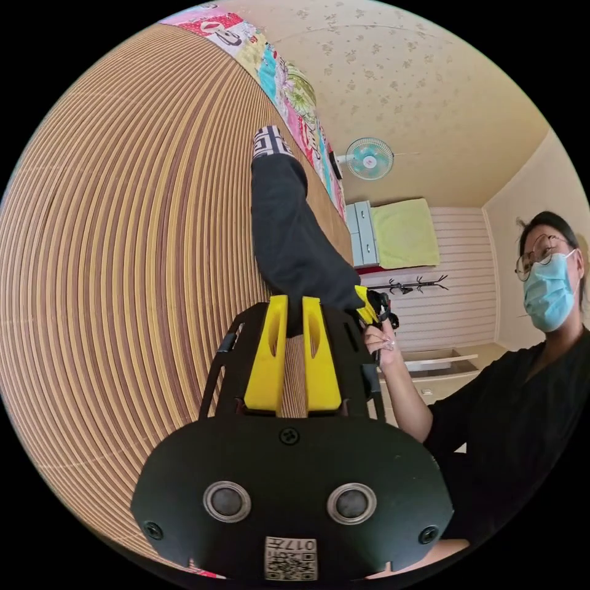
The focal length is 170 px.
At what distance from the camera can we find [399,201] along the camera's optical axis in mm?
2259

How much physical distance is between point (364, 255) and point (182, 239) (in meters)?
2.525

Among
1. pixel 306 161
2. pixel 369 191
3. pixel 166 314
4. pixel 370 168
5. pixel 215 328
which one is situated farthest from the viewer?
pixel 369 191

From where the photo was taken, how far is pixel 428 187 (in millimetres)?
1785

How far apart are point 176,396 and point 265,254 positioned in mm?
203

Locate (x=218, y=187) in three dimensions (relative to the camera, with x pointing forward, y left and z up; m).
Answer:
(0.181, 0.102, 0.147)

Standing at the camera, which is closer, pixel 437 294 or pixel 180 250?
pixel 180 250

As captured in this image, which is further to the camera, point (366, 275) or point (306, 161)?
point (366, 275)

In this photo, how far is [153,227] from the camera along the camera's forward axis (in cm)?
11.2

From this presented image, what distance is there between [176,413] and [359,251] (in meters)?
2.597

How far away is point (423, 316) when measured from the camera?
97.91 inches

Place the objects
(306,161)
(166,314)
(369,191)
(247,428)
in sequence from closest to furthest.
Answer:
1. (247,428)
2. (166,314)
3. (306,161)
4. (369,191)

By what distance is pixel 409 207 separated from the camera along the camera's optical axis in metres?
2.163

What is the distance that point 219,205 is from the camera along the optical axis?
0.184 m

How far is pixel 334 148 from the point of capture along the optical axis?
132.9 centimetres

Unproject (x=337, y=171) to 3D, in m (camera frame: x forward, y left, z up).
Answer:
(1.278, -0.358, 1.173)

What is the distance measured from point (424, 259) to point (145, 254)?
2957mm

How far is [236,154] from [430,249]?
2.890m

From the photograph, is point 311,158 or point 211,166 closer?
point 211,166

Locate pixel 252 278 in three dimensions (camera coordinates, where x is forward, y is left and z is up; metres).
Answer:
(0.241, 0.065, 0.033)

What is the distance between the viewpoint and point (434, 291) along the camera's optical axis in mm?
2389

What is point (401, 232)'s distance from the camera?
2263mm

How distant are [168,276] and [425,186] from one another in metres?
3.077
